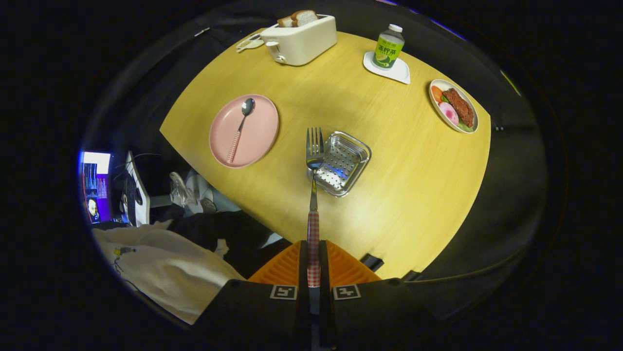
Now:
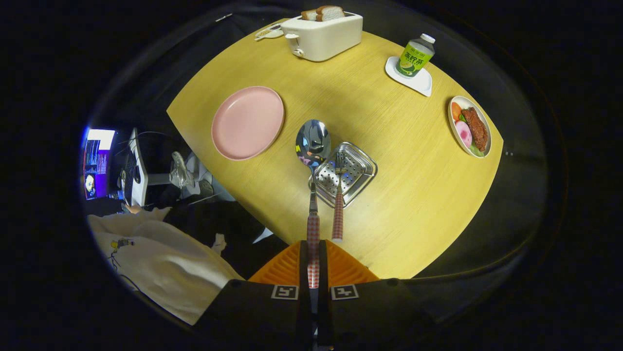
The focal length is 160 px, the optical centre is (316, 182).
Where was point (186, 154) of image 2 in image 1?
[184, 174]
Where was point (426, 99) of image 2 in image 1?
[407, 86]
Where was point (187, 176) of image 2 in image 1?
[188, 194]
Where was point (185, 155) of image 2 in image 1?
[183, 175]
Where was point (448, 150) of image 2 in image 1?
[437, 130]
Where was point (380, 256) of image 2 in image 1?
[394, 245]
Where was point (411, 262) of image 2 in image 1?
[425, 246]
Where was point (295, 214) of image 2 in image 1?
[301, 212]
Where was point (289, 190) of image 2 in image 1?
[292, 189]
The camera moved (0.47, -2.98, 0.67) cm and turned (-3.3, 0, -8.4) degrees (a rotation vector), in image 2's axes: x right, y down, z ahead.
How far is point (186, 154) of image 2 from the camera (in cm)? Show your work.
In image 1: (184, 174)
Lens distortion: too large to triangulate
Depth by eye ≈ 106.3 cm
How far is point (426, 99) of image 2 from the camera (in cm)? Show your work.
In image 1: (407, 86)
Lens distortion: too large to triangulate
Depth by eye ≈ 28.9 cm
